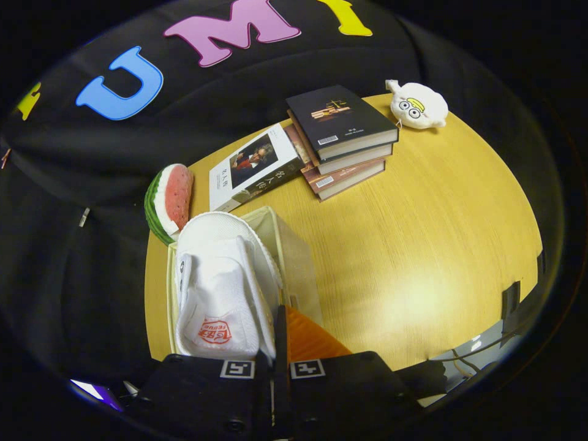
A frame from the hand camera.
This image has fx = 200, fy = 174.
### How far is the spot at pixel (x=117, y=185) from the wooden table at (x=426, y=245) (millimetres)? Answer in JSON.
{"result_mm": 1127}

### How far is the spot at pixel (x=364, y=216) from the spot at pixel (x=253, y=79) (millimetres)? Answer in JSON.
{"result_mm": 593}

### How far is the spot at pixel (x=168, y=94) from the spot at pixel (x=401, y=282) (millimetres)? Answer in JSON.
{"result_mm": 854}

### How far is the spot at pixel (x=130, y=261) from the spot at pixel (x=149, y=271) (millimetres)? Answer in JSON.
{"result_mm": 343}

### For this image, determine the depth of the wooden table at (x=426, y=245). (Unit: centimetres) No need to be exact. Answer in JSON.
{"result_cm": 30}

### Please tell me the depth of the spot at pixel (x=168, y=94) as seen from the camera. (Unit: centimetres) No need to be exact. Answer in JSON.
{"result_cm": 43}

